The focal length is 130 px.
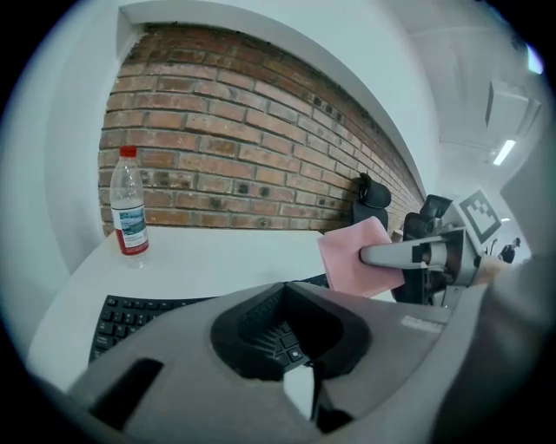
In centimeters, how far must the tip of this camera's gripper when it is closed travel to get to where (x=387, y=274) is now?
13.1

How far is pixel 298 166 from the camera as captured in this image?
488mm

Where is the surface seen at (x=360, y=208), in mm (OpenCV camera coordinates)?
(363, -57, 551)

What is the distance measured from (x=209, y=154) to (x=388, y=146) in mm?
1129

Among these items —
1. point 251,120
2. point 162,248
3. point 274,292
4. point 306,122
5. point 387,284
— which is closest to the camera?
point 274,292

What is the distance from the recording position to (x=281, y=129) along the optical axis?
406mm

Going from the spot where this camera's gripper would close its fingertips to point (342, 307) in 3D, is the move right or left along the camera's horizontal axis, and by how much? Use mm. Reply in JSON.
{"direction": "right", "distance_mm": 27}

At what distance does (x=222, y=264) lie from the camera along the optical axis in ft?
0.91

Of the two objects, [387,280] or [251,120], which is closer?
[387,280]

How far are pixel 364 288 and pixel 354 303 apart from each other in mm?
108

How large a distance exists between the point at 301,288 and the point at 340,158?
0.65 metres

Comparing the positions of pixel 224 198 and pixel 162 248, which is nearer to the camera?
pixel 162 248

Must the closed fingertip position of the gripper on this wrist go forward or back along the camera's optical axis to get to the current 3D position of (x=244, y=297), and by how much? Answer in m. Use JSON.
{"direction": "back", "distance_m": 0.032}

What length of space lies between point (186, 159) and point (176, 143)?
0.190 feet

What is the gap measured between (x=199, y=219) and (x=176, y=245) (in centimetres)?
12.8

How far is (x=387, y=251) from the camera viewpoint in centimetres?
12.7

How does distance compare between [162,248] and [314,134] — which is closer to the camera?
[162,248]

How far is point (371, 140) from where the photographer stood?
62.8 cm

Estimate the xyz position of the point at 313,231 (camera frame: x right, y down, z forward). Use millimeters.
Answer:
(153, 51, 634)

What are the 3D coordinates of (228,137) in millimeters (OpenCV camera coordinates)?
(-163, -257, 347)

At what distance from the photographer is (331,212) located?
2.163ft

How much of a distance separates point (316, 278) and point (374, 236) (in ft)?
0.51

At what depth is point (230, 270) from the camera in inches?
10.51

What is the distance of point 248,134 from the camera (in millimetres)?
369

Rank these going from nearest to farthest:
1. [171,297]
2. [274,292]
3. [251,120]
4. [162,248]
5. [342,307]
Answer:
[342,307] → [274,292] → [171,297] → [162,248] → [251,120]

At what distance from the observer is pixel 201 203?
0.38 meters

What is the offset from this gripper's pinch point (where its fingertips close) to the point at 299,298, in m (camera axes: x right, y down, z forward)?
(0.004, 0.003, -0.024)
